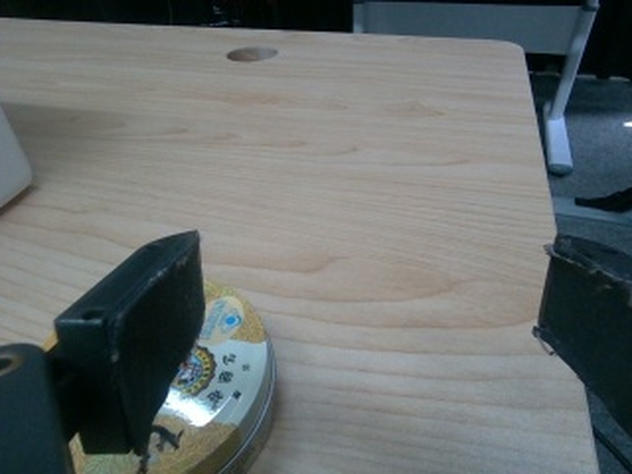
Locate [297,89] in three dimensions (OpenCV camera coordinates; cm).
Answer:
(-1.4, -11.6, 33.8)

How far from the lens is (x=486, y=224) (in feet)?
0.657

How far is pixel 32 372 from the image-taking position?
0.059 meters

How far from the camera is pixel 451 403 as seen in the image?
0.437 feet

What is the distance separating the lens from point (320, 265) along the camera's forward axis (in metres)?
0.184

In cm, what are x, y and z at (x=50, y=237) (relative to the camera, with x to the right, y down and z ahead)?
(-12.6, 0.0, 20.7)

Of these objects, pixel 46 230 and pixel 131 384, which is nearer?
pixel 131 384

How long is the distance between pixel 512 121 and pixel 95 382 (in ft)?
0.944

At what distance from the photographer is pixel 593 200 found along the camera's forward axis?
1180mm

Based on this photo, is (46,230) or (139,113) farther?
(139,113)

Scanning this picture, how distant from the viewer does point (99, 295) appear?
7.0 centimetres

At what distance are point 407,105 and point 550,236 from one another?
155 mm

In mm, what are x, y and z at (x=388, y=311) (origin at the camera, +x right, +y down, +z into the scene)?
(28, 28, 163)

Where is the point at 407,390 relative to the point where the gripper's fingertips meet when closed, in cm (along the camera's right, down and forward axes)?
(1.7, 4.3, 2.6)

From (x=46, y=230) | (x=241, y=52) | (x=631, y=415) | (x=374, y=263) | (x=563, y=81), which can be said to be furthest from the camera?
(x=563, y=81)

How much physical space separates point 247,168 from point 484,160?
0.136m

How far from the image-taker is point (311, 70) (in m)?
0.370

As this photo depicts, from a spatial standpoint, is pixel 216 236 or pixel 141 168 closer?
pixel 216 236

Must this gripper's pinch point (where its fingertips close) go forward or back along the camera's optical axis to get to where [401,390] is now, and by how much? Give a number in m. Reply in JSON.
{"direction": "forward", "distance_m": 0.026}

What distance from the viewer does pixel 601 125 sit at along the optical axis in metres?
1.544

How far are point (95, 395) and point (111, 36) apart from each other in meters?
0.524

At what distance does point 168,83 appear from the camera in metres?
0.359

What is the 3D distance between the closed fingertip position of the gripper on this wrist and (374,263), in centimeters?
7.2

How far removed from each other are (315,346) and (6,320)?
121 millimetres

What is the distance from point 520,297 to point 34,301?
0.636 ft

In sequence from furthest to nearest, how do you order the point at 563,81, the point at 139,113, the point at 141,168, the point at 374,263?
the point at 563,81 → the point at 139,113 → the point at 141,168 → the point at 374,263

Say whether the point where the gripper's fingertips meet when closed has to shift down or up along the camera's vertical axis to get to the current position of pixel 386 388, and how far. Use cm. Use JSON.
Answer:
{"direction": "down", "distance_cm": 4.3}
